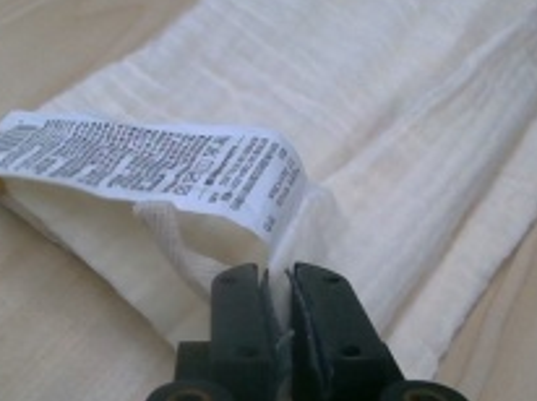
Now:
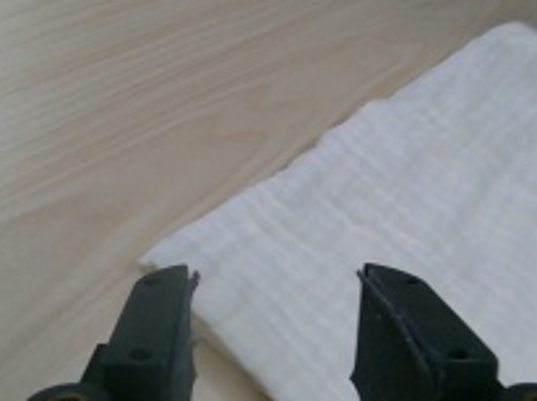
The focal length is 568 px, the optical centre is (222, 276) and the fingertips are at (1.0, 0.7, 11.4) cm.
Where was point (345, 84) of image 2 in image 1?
out of view
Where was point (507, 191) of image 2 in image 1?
[426, 35]
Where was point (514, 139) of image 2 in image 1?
out of view
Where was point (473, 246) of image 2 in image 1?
[383, 99]
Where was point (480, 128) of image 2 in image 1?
out of view
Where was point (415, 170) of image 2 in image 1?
[313, 21]
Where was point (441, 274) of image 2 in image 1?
[345, 140]
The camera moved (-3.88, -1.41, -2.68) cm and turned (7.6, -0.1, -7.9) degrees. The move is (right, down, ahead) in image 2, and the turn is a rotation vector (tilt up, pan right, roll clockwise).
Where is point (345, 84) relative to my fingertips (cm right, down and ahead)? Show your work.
Same point in image 1: out of view, so can't triangulate
Depth by eye: about 28.0 cm
Right of the camera = (x - centre x) * depth / focal length = (345 - 222) * 28.0 / 568 = 6.1 cm
Down from the camera = (y - centre y) * depth / focal length = (84 - 276) * 28.0 / 568 = -9.5 cm
From the fingertips = (right, down, depth) - fingertips = (6.1, -9.5, 28.0) - (1.0, 0.7, 11.4) = (5.1, -10.2, 16.6) cm
Would closing now pinch that exact spot? no
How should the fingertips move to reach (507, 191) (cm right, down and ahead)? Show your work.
Same point in image 1: (426, 35)
Lens distortion: small
Corrected for the turn = (426, 35) rotated by (-7.6, 0.1, 7.9) degrees = (443, 148)
Parallax in x = 443 - 507 = -64 px
Pixels from centre = 443 - 222 = 221 px
Depth = (focal length * move right - pixels from centre * move ahead) / parallax = (568 * (-3.88) - 221 * (-2.68)) / (-64) = (-2203.84 - (-592.28)) / (-64) = -1611.56 / (-64) = 25.2 cm
Right of the camera = (x - centre x) * depth / focal length = (507 - 222) * 25.2 / 568 = 12.6 cm
Down from the camera = (y - centre y) * depth / focal length = (191 - 276) * 25.2 / 568 = -3.8 cm
From the fingertips = (right, down, depth) - fingertips = (12.6, -3.8, 25.2) - (1.0, 0.7, 11.4) = (11.6, -4.5, 13.8) cm
Would closing now pinch that exact spot? no
